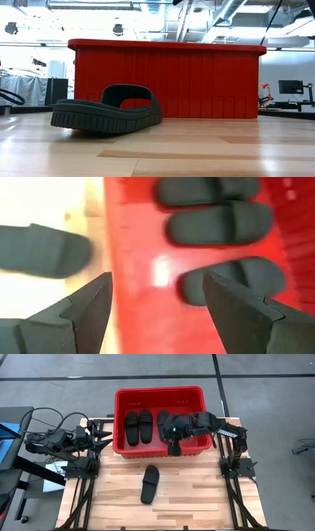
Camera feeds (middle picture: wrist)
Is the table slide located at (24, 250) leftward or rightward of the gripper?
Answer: left
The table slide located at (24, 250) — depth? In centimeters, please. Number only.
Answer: 34.2
